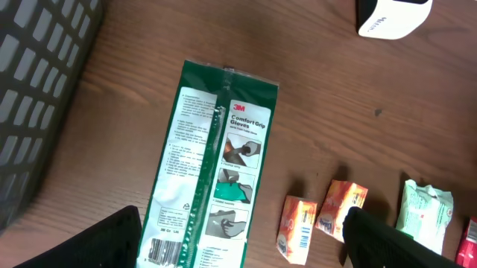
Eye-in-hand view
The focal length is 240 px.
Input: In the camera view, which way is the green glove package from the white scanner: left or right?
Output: Left
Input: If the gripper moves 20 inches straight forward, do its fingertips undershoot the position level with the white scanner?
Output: No
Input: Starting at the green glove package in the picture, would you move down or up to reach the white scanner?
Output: Up
